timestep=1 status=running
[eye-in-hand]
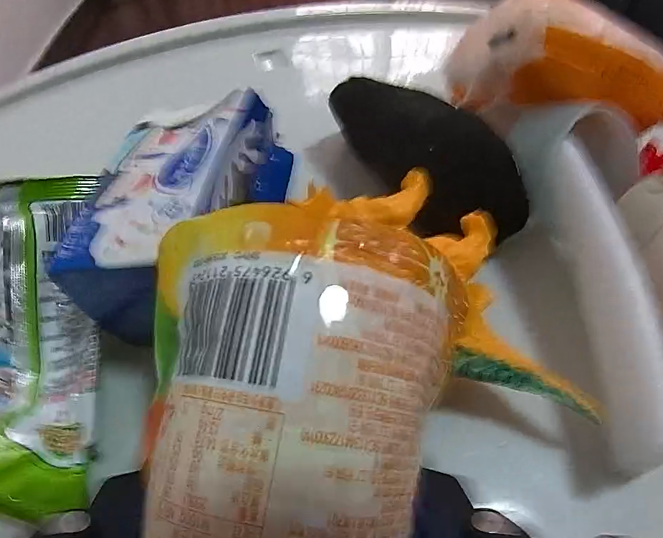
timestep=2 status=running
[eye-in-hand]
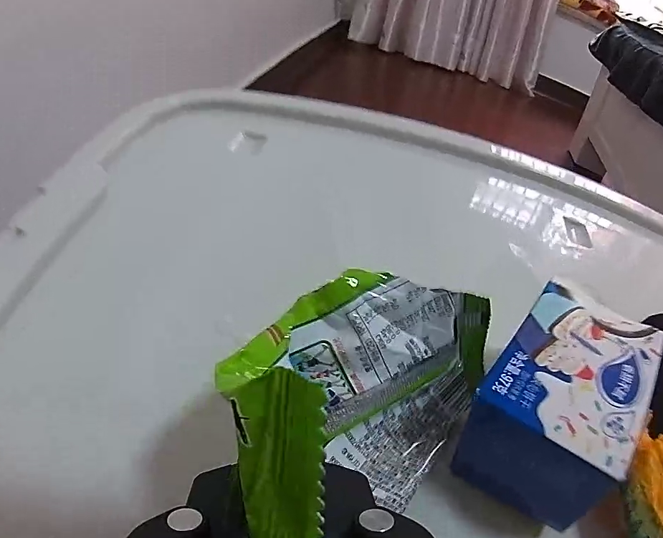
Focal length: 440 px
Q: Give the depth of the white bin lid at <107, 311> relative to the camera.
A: 16.8 cm
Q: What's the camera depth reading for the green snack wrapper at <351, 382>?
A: 11.5 cm
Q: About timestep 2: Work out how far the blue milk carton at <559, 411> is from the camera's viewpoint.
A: 11.4 cm
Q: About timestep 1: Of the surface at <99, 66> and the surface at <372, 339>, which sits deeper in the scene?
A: the surface at <99, 66>
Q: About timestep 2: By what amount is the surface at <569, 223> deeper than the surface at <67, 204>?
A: 6.9 cm
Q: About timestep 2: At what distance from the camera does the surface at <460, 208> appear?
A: 26.1 cm
